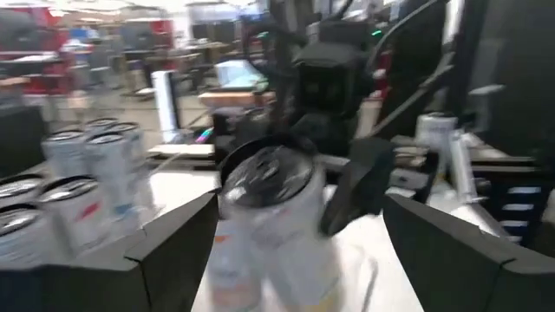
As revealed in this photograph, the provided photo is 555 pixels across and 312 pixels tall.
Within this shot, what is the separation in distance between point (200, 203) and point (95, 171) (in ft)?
1.379

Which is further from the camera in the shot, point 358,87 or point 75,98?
point 75,98

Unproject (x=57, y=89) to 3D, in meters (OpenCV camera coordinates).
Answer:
(-3.111, -0.965, 3.892)

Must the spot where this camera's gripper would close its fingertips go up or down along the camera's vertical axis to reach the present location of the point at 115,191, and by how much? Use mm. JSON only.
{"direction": "down", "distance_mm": 34}

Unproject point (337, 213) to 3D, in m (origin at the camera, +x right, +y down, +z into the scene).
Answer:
(0.032, 0.030, 0.154)

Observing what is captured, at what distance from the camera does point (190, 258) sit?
3.22 inches

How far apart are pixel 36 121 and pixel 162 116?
1733 millimetres

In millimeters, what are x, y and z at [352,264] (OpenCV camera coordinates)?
(102, 149, 393)

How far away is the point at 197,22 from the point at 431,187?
187.33 inches

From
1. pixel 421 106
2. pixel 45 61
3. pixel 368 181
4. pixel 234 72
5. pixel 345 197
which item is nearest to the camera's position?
pixel 345 197

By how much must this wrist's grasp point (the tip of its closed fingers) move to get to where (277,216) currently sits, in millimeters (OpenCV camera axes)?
(-11, 8, 24)

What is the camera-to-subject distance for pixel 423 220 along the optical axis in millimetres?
82

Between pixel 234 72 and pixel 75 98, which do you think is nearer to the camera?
pixel 234 72

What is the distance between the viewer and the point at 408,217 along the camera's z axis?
3.54 inches

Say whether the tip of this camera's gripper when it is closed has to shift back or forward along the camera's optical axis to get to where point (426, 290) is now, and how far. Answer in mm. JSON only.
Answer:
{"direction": "back", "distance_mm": 27}

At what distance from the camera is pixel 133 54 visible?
14.066 ft

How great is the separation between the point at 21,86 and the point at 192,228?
483.7 cm

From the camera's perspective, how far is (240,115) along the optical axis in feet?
0.731

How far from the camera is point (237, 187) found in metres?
0.148

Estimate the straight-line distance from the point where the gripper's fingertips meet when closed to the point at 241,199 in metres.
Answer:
0.043

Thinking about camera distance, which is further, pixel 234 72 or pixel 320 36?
pixel 234 72

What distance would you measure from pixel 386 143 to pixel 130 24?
16.419ft

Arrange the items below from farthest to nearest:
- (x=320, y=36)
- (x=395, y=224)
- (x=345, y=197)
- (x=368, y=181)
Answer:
(x=320, y=36) > (x=368, y=181) > (x=345, y=197) > (x=395, y=224)

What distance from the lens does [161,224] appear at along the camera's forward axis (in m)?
0.076

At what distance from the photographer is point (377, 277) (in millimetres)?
369

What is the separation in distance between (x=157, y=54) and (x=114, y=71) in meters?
0.727

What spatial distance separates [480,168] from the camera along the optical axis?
61.1cm
